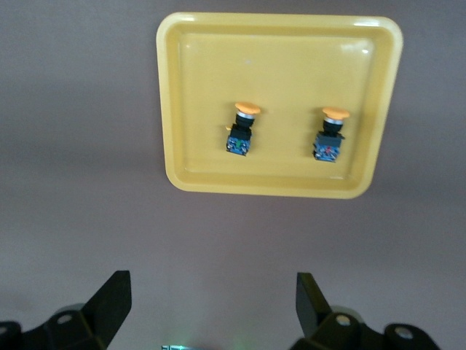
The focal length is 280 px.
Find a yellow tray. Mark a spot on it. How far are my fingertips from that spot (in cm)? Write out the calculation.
Where the fingertips would meet: at (216, 278), depth: about 16.4 cm
Yellow tray: at (263, 187), depth: about 46.9 cm
Ahead = object depth - fingertip depth = 46.9 - 16.4 = 30.5 cm
Right of the fingertips: about 5.8 cm
Down from the fingertips: about -4.0 cm
Straight-line distance = sqrt(ahead^2 + right^2 + down^2) = sqrt(30.5^2 + 5.8^2 + (-4.0)^2) = 31.3 cm
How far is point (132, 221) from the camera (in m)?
0.538
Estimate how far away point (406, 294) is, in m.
0.568
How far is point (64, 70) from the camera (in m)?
0.436
